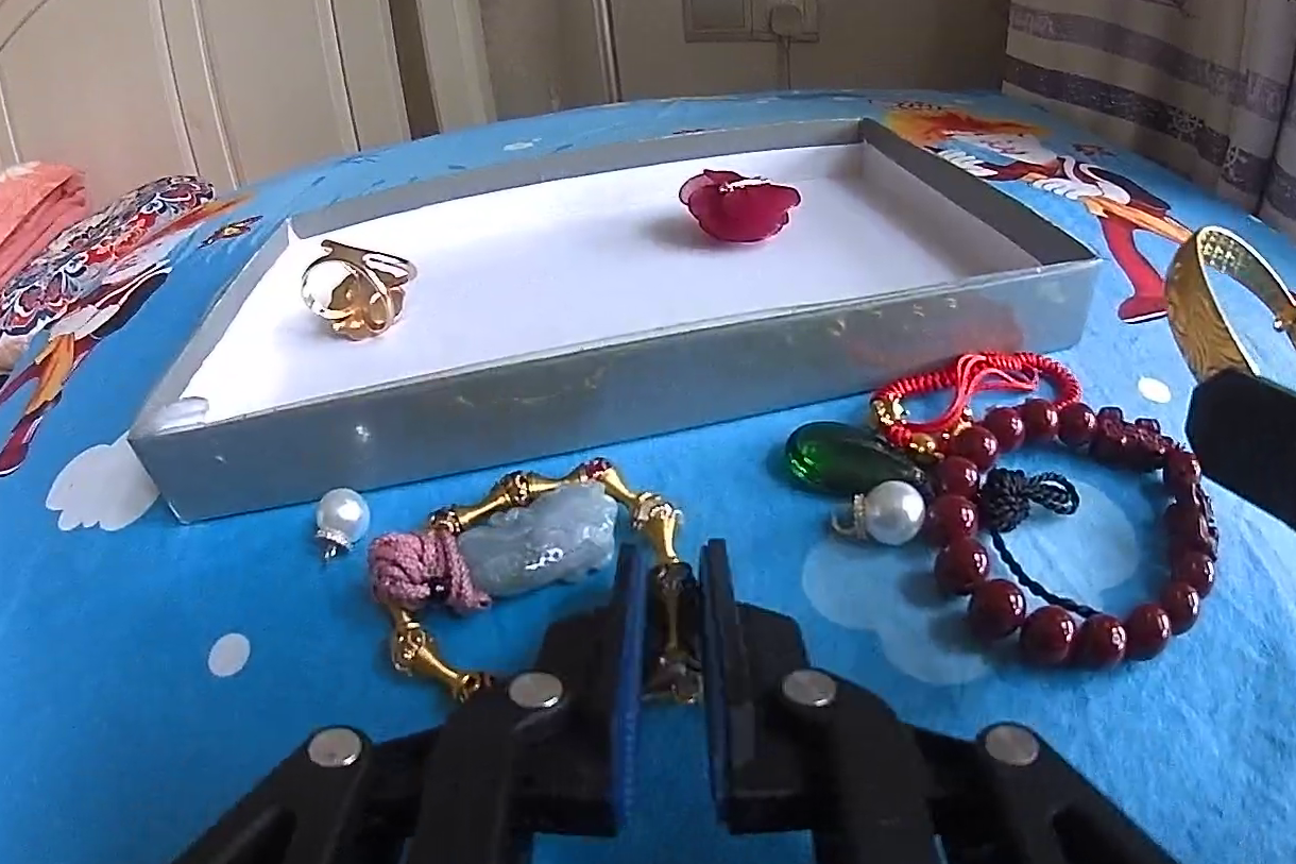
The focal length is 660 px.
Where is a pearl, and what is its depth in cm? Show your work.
Position in the image: (890, 508)
Opposite edges: (893, 480), (893, 545)
Size in pixels = 545 - 480 = 65 px
Real size ≈ 1.4 cm
Distance = focal length * real size / size in pixels = 660 * 1.4 / 65 = 14.2 cm
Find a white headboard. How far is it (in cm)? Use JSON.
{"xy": [171, 28], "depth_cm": 64.7}
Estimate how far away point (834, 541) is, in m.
0.138
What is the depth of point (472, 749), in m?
0.065
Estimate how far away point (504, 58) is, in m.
0.766
